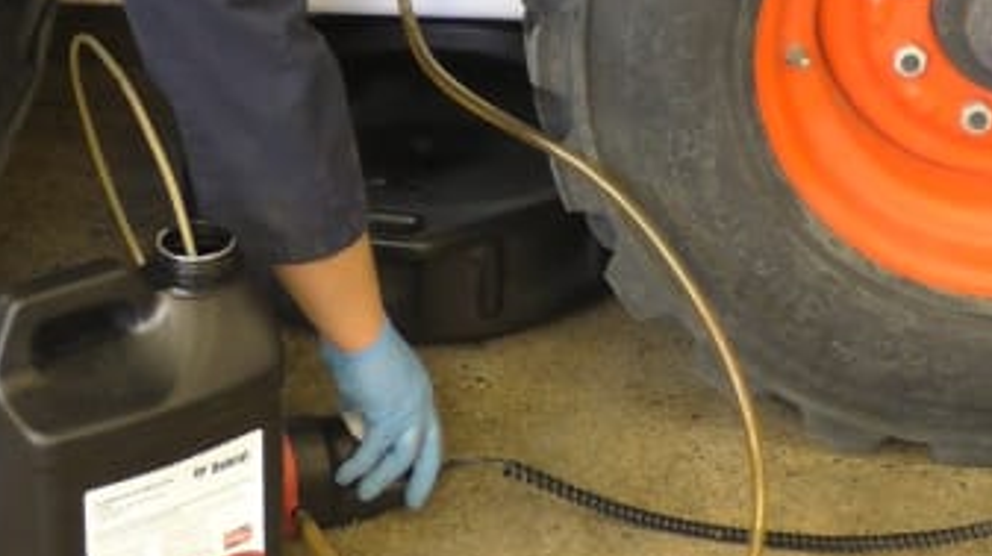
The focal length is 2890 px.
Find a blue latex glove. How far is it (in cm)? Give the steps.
Position in the image: (387, 416)
Endpoints: (387, 322), (413, 507)
Span in pixels = √((413 - 387)² + (507 - 322)²) = 187 px
Physical span ≈ 17.7 cm
Distance = focal length · physical span / span in pixels = 2890 · 17.7 / 187 = 273.5 cm
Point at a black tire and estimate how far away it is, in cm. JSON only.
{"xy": [16, 42], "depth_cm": 294.3}
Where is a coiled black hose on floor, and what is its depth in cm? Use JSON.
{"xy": [840, 539], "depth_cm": 278.1}
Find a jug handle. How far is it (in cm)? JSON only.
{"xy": [57, 304], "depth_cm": 240.2}
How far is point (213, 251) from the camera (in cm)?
244.3
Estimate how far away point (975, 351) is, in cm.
279.2
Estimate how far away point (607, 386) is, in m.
3.014
